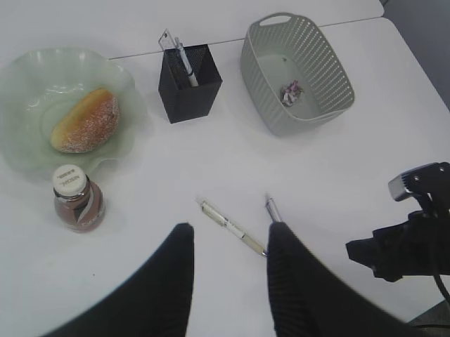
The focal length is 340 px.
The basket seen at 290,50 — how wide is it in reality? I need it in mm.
About 173 millimetres.
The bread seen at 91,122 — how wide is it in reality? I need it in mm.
About 64 millimetres.
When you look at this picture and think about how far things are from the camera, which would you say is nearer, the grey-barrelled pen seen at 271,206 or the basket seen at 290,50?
The grey-barrelled pen.
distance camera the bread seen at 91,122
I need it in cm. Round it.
About 50 centimetres.
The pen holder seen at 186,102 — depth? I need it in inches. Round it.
About 21 inches.
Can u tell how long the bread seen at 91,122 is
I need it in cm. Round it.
About 11 centimetres.
